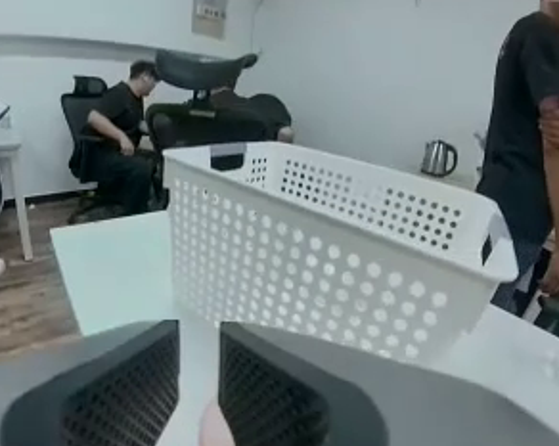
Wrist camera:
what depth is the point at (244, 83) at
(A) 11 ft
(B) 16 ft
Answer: (A)
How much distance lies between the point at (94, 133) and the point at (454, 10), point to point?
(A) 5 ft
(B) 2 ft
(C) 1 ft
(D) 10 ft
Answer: (D)
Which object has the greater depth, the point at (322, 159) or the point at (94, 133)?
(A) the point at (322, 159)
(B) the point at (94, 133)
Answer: (B)
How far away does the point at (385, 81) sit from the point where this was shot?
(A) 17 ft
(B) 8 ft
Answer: (B)
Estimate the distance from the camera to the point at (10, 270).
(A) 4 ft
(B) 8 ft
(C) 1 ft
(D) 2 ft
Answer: (A)
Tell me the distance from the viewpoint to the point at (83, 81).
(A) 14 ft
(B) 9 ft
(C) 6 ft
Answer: (C)
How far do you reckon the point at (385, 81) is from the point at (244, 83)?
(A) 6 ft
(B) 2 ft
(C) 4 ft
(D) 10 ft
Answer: (A)
